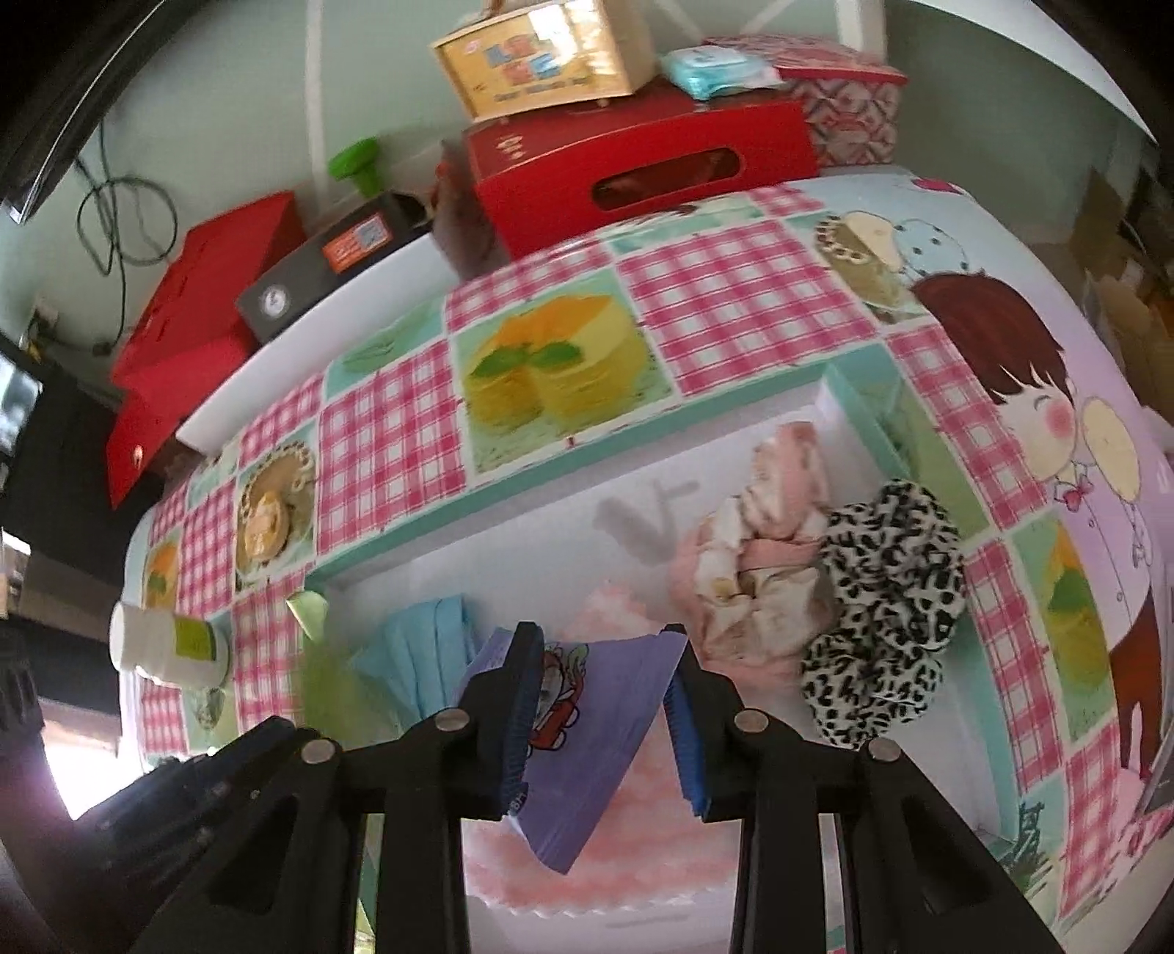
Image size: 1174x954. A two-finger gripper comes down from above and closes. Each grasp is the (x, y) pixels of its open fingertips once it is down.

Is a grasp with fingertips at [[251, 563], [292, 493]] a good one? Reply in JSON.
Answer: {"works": true}

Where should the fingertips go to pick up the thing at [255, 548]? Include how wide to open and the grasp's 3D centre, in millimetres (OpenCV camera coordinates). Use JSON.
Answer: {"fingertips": [[260, 575], [288, 484]], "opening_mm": 72, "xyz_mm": [-238, 9, 271]}

